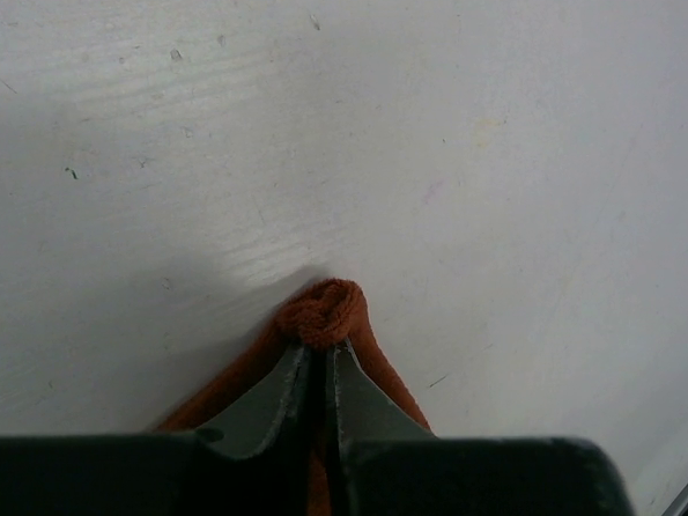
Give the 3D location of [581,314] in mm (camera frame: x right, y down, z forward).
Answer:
(132, 31, 248)

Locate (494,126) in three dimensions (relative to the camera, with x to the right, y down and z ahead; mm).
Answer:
(62, -54, 185)

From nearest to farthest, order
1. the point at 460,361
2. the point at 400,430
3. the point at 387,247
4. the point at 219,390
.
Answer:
the point at 400,430
the point at 219,390
the point at 387,247
the point at 460,361

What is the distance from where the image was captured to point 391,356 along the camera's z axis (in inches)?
7.05

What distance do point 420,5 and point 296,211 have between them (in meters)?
0.08

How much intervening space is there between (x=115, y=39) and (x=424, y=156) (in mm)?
105

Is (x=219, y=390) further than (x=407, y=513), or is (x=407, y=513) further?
(x=219, y=390)

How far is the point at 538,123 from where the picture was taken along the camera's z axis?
199 mm

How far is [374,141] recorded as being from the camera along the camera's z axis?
0.16 meters

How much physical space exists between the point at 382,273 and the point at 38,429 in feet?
0.38

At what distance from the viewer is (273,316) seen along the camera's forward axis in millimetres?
148

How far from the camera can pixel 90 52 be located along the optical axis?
0.358ft

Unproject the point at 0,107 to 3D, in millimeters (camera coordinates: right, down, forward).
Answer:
(-78, -34, 102)

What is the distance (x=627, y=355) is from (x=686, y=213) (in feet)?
0.34

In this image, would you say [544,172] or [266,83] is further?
[544,172]

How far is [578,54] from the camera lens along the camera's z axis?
0.20m

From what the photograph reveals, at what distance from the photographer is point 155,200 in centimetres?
12.3

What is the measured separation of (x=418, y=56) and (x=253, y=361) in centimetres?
11.9

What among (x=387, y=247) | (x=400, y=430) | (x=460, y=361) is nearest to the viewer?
(x=400, y=430)

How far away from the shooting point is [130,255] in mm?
122

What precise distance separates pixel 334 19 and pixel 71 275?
106mm

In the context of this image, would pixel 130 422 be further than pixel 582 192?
No

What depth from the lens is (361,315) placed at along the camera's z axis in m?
0.15
